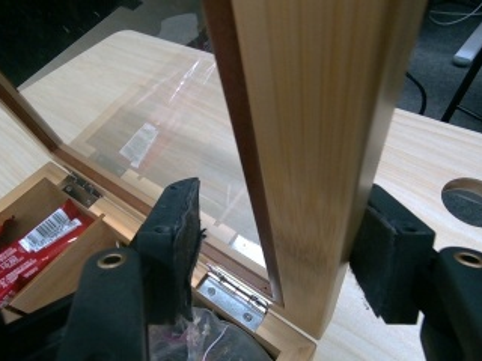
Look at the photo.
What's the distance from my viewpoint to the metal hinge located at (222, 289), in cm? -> 17.3 cm
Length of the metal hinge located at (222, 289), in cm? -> 3.7 cm
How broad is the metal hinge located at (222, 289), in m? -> 0.017 m
